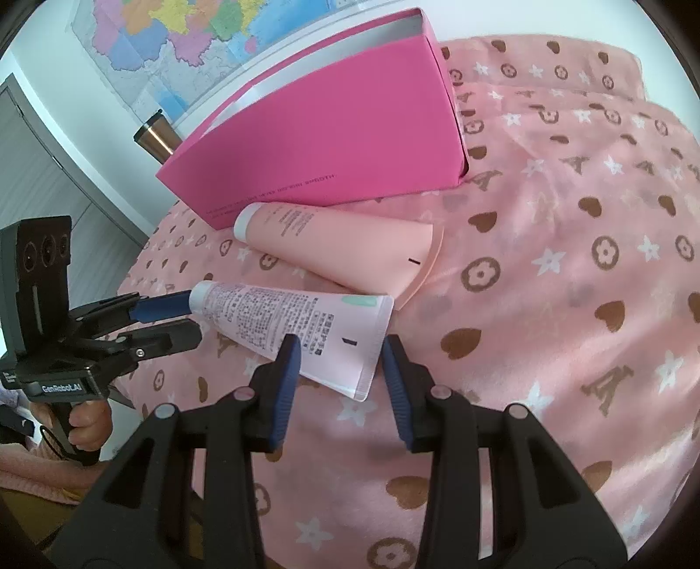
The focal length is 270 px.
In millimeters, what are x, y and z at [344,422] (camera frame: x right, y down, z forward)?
(2, 69, 113)

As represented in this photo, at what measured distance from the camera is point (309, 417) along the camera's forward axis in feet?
0.402

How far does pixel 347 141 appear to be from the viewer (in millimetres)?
158

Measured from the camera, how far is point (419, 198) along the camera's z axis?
17.7cm

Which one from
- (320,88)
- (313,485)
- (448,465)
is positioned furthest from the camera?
(320,88)

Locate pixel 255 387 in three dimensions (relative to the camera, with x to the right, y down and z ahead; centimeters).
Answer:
(-2.8, 3.7, 8.2)

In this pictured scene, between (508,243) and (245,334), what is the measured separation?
15.6cm

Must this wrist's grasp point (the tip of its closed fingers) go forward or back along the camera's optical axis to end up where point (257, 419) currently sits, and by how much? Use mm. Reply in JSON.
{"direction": "back", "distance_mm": 60}

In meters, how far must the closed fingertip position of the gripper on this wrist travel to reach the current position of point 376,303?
0.028

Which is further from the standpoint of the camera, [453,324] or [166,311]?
[166,311]

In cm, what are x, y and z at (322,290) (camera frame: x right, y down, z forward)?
(-1.1, 1.0, 17.1)

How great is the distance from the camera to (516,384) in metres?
0.087

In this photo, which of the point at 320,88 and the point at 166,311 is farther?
the point at 166,311

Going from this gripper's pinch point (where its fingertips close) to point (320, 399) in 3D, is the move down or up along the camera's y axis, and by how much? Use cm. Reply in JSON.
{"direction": "down", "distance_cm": 2.6}

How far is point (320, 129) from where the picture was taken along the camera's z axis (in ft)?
0.506

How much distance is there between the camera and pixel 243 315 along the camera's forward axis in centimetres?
14.8

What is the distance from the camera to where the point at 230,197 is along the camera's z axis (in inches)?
9.51

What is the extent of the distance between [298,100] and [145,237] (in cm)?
150.0

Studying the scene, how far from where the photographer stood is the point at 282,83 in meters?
0.336

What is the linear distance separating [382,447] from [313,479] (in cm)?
3.9

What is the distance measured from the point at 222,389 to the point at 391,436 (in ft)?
0.394

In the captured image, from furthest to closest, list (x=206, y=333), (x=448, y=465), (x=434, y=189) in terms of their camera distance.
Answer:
(x=206, y=333) → (x=434, y=189) → (x=448, y=465)

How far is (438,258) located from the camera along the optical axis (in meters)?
0.143

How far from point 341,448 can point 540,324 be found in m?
0.107

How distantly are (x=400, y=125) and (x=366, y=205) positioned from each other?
7.2 centimetres

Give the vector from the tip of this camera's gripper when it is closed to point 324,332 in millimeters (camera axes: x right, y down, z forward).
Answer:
(-8, -9, 0)

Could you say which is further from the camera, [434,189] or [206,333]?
[206,333]
